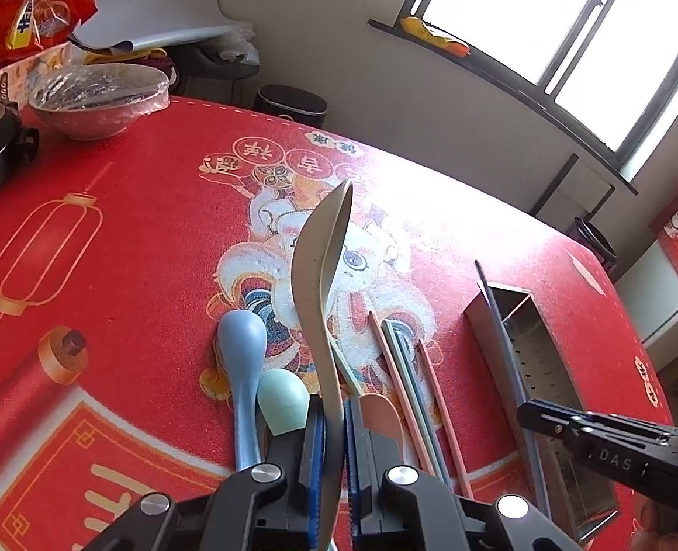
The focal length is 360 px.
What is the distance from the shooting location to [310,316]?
112 millimetres

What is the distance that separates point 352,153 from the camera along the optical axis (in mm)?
560

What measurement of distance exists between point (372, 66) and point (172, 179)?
3.342 feet

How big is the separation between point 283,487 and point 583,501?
34.2cm

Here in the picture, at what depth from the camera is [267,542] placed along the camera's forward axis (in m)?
0.060

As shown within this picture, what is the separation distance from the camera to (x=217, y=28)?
2.578 feet

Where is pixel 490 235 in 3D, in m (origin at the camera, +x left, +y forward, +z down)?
(-0.246, 0.548, -0.068)

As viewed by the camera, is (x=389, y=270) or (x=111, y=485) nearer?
(x=111, y=485)

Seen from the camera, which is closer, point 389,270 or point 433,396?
point 433,396

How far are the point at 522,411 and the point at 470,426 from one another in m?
0.077

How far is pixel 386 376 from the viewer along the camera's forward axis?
0.938 feet

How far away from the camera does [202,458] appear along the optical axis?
0.622 ft

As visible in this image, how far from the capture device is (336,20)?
98.9cm

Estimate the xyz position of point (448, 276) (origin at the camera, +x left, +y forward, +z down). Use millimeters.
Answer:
(-130, 419, -1)

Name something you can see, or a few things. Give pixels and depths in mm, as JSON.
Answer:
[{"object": "beige spoon", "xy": [321, 257], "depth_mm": 117}]

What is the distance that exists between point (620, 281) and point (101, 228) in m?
2.298

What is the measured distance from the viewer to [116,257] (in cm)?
26.7
